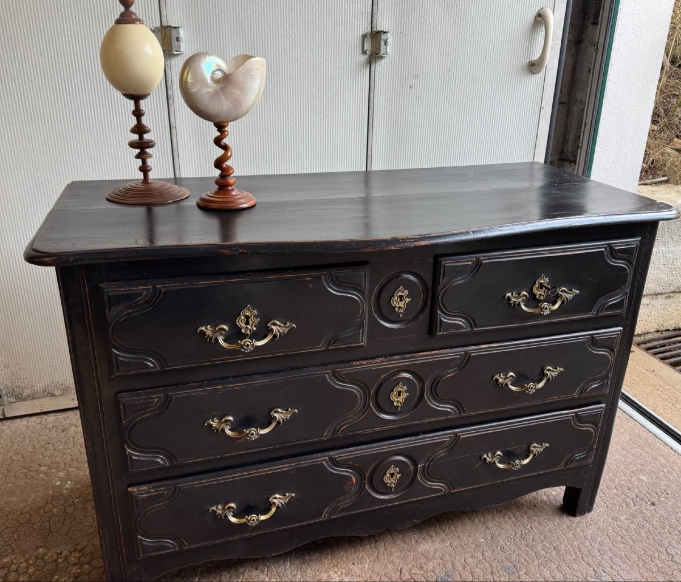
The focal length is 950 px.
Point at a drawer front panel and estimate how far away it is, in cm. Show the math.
Location: (361, 399)
Edges: (126, 433), (613, 358)
Apparent span = sqrt((613 - 126)^2 + (433 - 358)^2) = 493 px
True span: about 95.4 cm
Distance = focal length * true span / apparent span = 950 * 95.4 / 493 = 183.8 cm
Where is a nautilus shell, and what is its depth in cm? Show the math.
Location: (222, 85)
Edges: (180, 88), (264, 82)
Apparent span = sqrt((264 - 180)^2 + (88 - 82)^2) = 84 px
True span: about 15.6 cm
Distance = focal length * true span / apparent span = 950 * 15.6 / 84 = 176.4 cm
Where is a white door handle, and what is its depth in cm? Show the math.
Location: (547, 39)
Edges: (539, 72), (548, 8)
Apparent span = sqrt((548 - 539)^2 + (72 - 8)^2) = 65 px
True span: about 16.5 cm
Distance = focal length * true span / apparent span = 950 * 16.5 / 65 = 241.2 cm
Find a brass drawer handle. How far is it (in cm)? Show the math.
Location: (246, 329)
Edges: (197, 332), (295, 326)
Apparent span = sqrt((295 - 197)^2 + (332 - 326)^2) = 98 px
True span: about 17.5 cm
Distance = focal length * true span / apparent span = 950 * 17.5 / 98 = 169.6 cm
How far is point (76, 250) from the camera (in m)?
1.579
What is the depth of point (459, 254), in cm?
178.7
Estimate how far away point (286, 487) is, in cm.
186.9
